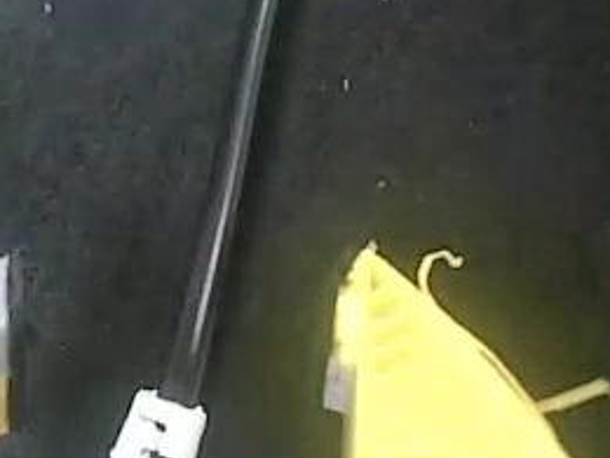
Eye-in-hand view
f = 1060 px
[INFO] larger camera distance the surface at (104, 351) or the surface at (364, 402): the surface at (104, 351)
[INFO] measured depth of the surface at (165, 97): 139 mm
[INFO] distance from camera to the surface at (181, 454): 131 mm
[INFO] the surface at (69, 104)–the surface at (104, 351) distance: 33 mm
